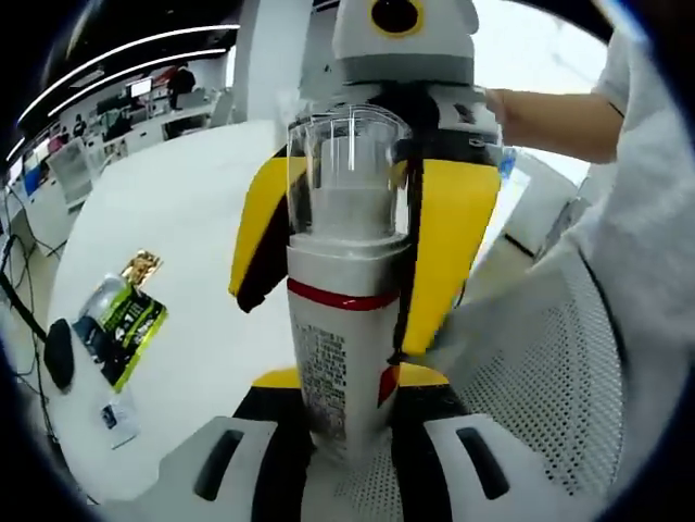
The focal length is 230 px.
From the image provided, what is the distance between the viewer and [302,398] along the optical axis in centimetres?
7.3

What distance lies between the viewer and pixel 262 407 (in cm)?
6.5

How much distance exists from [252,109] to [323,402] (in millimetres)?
3003

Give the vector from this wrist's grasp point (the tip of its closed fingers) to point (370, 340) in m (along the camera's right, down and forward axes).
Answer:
(0.007, -0.031, -0.069)

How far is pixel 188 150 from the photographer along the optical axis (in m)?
0.554

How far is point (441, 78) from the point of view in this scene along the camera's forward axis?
0.083 metres

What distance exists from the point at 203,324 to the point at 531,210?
2.540 m

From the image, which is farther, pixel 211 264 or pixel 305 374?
pixel 211 264

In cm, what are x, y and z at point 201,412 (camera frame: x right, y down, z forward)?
(-12.1, 12.2, 12.6)

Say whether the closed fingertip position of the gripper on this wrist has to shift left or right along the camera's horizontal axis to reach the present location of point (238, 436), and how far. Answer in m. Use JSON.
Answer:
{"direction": "left", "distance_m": 0.033}

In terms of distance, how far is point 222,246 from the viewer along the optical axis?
0.267 m

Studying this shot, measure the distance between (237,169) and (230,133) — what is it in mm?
467

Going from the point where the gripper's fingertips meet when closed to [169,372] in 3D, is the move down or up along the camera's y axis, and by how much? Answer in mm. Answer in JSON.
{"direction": "down", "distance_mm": 49}

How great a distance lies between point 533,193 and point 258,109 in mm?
3155

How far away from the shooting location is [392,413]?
70 mm

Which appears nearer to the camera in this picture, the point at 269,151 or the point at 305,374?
the point at 305,374

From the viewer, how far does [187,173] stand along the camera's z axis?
0.422 metres

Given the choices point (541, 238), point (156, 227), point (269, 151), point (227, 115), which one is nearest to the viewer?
point (156, 227)

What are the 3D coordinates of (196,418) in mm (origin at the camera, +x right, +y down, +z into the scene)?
(-126, 126, 121)

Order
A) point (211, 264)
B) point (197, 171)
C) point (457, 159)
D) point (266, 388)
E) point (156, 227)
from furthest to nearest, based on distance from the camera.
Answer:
point (197, 171) > point (156, 227) > point (211, 264) > point (266, 388) > point (457, 159)

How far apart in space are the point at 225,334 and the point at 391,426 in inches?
6.89

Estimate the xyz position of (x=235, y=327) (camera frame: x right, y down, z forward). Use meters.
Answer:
(-0.110, 0.063, 0.192)

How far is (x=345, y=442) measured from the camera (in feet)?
0.206

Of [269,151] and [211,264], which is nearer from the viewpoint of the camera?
[211,264]

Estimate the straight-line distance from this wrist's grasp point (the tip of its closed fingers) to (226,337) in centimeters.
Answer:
12.9

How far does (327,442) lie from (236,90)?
328.8 cm

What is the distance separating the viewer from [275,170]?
0.064m
